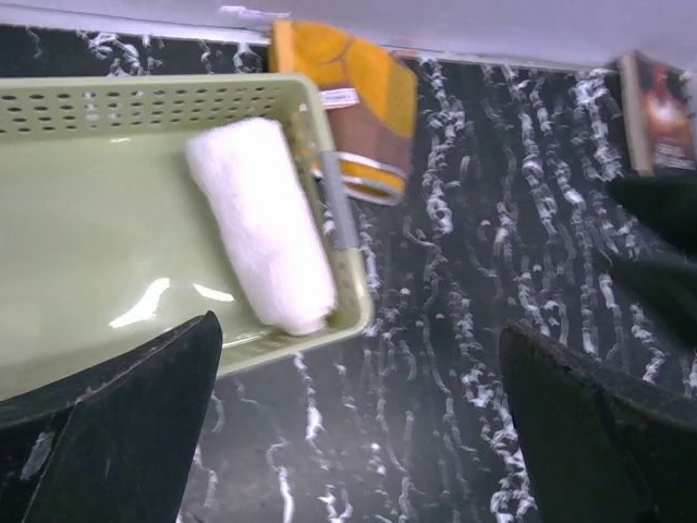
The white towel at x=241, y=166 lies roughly 0.238 m from the fingertips.
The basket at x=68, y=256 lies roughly 0.298 m from the fingertips.
